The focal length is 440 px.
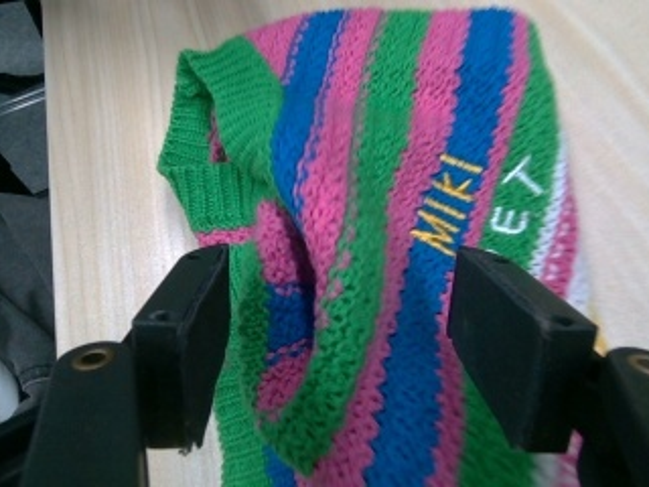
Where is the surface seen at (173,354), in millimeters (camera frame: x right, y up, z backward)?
(-23, -17, -65)

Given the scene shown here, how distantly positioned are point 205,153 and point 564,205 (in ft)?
0.385

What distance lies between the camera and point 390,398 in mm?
110

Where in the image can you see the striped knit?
(376, 252)

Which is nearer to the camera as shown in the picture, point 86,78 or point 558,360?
point 558,360

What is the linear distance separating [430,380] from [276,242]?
5.3 centimetres

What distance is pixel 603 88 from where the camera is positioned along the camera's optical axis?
168mm

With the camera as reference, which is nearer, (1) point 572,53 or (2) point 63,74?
(1) point 572,53

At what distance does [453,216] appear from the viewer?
0.134 meters

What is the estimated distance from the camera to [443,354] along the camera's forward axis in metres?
0.106

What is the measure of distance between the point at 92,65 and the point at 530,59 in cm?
19.9

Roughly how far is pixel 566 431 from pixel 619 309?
0.084 metres

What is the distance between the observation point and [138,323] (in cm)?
6.4

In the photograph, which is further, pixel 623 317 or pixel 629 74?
pixel 629 74

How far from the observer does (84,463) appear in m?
0.044

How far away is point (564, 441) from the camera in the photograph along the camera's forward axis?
7.1 cm

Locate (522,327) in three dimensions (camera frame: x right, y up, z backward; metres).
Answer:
(0.031, -0.013, -0.072)

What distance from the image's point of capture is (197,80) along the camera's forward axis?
0.158 meters
